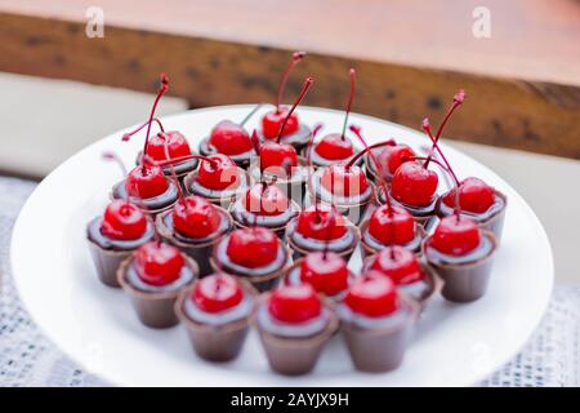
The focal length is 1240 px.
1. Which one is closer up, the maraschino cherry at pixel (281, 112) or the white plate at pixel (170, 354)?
The white plate.
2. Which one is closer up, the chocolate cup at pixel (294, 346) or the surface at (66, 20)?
The chocolate cup at pixel (294, 346).
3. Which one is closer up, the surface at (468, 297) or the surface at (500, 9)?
The surface at (468, 297).
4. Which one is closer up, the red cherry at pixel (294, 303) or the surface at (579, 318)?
The red cherry at pixel (294, 303).
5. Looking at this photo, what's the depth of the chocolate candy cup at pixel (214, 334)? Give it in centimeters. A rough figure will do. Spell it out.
Forty-nine centimetres.
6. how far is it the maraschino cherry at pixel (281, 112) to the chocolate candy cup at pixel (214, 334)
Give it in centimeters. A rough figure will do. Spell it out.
Seventeen centimetres.
